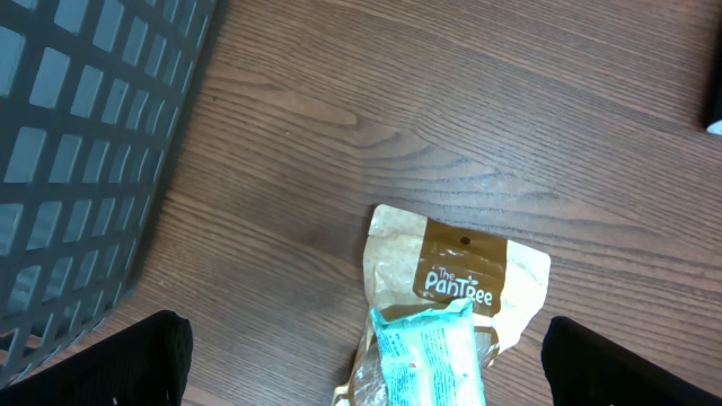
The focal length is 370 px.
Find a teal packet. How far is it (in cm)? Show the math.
Location: (426, 344)
Opposite edges: (381, 362), (476, 351)
Span in pixels = sqrt((476 - 381)^2 + (362 - 351)^2) = 96 px
Physical span ≈ 7.5 cm
Depth = focal length * physical span / span in pixels = 370 * 7.5 / 96 = 28.9 cm
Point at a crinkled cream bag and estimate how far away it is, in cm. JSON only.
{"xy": [434, 263], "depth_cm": 28.3}
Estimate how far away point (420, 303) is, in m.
0.280
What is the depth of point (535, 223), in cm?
31.5
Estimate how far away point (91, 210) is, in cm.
21.2
